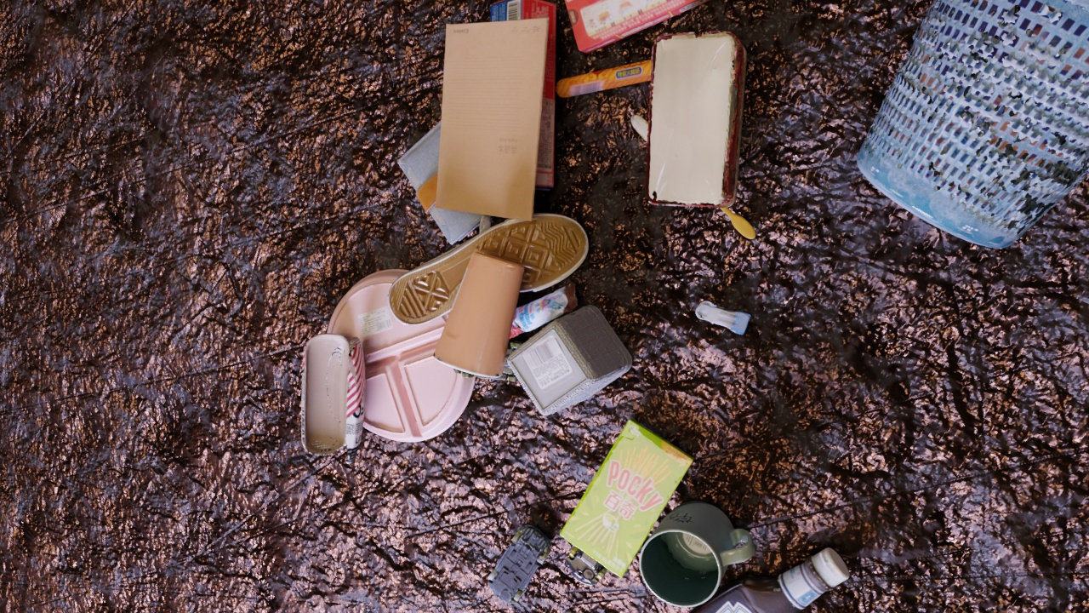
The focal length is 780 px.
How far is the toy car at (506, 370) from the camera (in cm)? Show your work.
Edges: (454, 369), (516, 376)
Actual size ≈ 7.6 cm
Size in pixels = √((516 − 454)² + (376 − 369)²) = 62 px
Distance = focal length × actual size / size in pixels = 780 × 7.6 / 62 = 95.6 cm
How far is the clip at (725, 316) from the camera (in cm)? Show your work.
Edges: (695, 308), (747, 325)
Actual size ≈ 5.9 cm
Size in pixels = √((747 − 695)² + (325 − 308)²) = 55 px
Distance = focal length × actual size / size in pixels = 780 × 5.9 / 55 = 83.7 cm
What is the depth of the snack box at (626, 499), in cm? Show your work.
Edges: (662, 438), (590, 556)
Actual size ≈ 15.6 cm
Size in pixels = √((662 − 590)² + (556 − 438)²) = 138 px
Distance = focal length × actual size / size in pixels = 780 × 15.6 / 138 = 88.2 cm
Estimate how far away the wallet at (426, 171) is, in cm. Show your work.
Edges: (418, 140), (470, 233)
Actual size ≈ 12.9 cm
Size in pixels = √((470 − 418)² + (233 − 140)²) = 107 px
Distance = focal length × actual size / size in pixels = 780 × 12.9 / 107 = 94.0 cm
